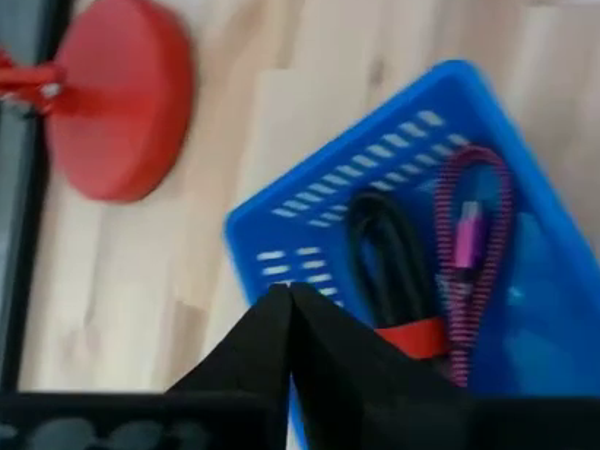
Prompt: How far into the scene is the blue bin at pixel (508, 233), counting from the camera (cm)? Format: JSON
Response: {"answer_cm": 18.7}

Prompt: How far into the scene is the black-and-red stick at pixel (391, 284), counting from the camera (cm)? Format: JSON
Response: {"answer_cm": 19.4}

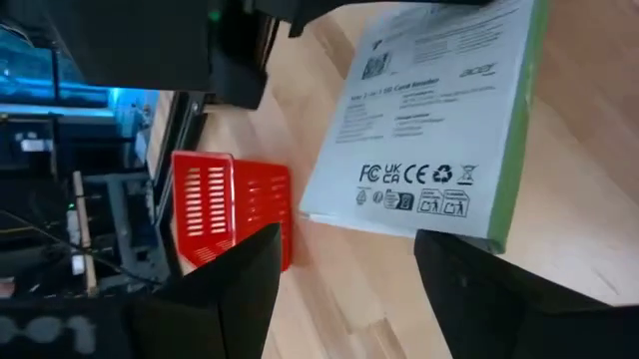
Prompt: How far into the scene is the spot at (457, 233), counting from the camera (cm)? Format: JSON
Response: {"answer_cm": 9.6}

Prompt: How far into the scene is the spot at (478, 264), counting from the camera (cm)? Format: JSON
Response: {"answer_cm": 7.4}

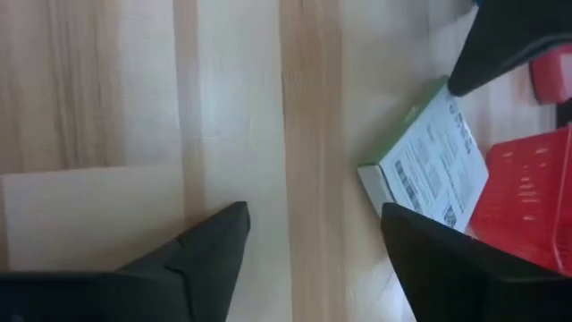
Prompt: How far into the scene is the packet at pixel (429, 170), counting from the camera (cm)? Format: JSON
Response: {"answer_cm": 16.1}

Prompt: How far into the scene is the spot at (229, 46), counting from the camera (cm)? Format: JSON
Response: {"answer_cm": 9.8}

